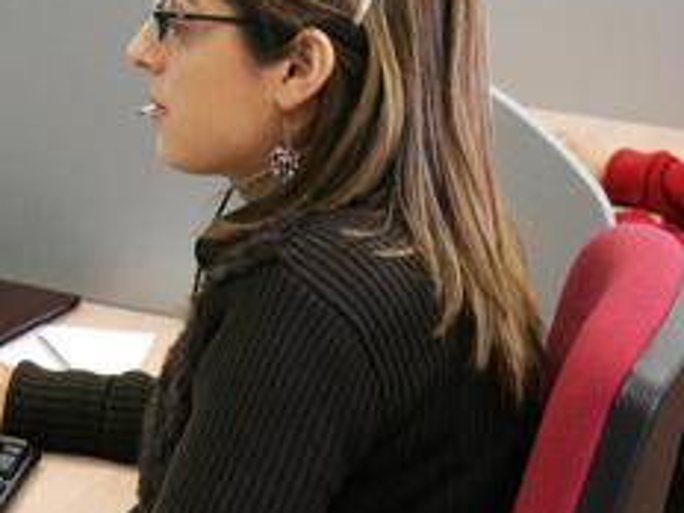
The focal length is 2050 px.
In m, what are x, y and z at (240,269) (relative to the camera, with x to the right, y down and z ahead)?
(-0.06, 0.01, 1.25)

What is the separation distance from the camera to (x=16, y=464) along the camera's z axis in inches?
61.7

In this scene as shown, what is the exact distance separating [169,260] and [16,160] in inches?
7.4

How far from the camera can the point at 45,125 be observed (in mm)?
1989

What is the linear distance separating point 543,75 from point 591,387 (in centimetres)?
198

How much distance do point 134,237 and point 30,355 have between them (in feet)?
0.59

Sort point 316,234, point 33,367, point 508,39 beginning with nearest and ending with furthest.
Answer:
point 316,234 → point 33,367 → point 508,39

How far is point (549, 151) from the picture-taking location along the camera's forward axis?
6.05 ft

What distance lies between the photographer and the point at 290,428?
1209 mm

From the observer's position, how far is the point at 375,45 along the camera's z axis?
1323 mm

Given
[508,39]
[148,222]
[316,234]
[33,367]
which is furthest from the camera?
[508,39]

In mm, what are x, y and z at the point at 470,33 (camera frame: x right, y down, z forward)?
(85, -147, 1358)

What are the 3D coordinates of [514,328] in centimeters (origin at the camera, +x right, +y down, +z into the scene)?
(11, 5, 130)

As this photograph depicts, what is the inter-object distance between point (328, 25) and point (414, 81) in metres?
0.07

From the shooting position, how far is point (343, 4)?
4.36 feet

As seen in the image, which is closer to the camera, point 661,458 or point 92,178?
point 661,458

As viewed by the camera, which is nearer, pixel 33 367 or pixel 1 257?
pixel 33 367

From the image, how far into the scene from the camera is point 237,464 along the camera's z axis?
1215mm

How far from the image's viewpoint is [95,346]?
6.20ft

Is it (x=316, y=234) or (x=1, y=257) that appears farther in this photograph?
(x=1, y=257)

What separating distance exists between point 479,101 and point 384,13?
88 mm

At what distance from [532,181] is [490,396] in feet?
2.01

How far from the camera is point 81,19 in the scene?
6.34 feet
